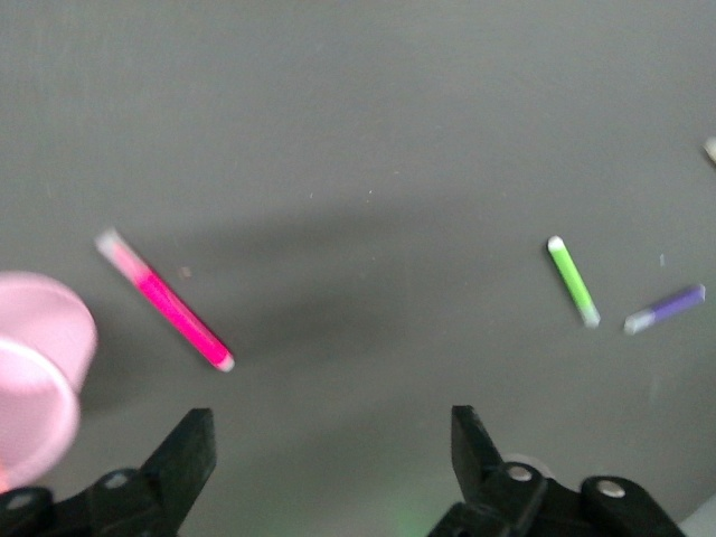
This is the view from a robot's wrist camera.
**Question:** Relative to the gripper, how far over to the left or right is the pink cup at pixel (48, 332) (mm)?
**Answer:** left 176 millimeters

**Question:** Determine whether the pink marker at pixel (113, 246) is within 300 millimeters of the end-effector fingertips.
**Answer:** yes

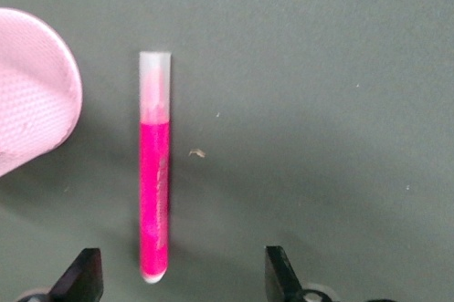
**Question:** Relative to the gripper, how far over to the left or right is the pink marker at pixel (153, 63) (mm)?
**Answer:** left 16 millimeters

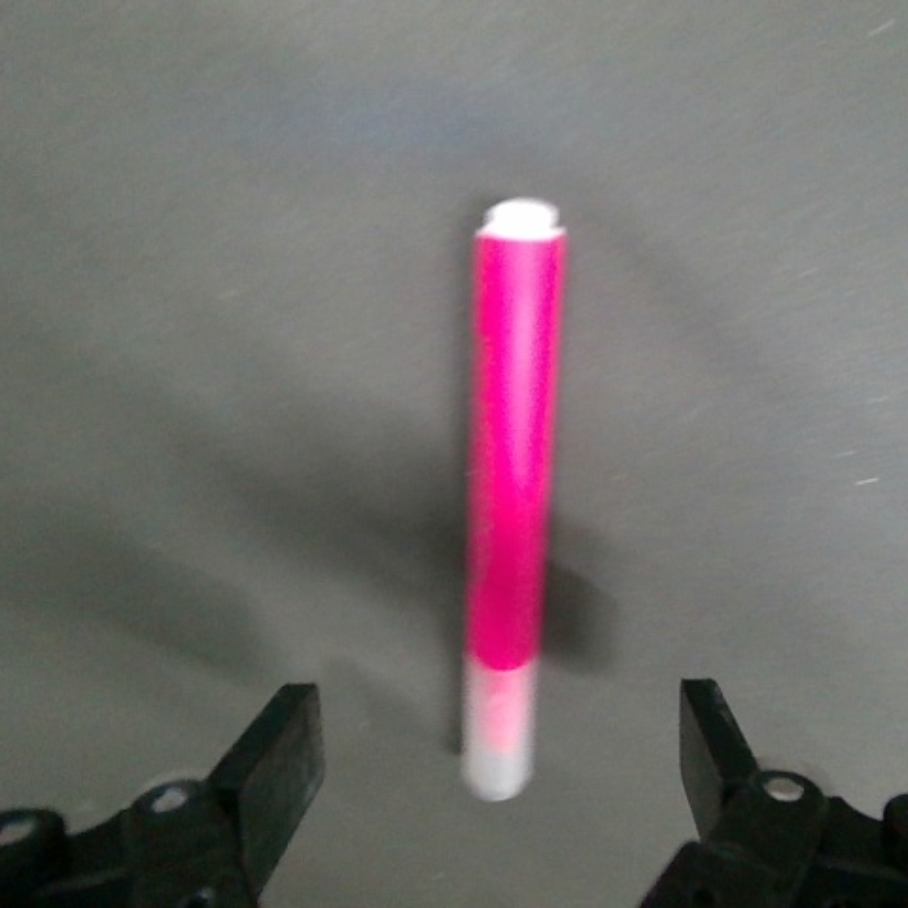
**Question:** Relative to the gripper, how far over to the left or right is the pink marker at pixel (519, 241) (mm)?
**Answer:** right 5 millimeters

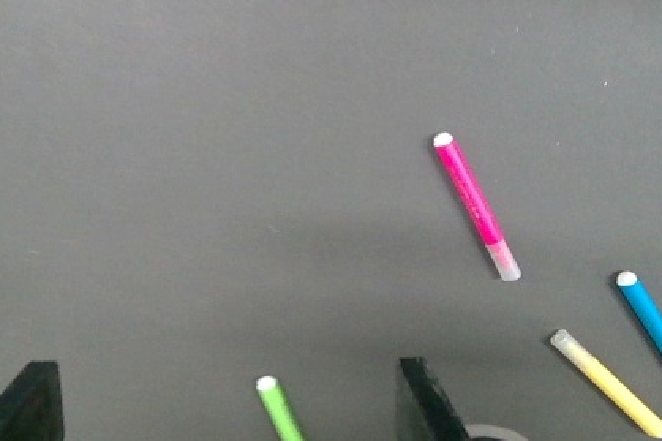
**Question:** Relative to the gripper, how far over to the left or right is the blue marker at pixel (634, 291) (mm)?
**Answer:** right 304 millimeters

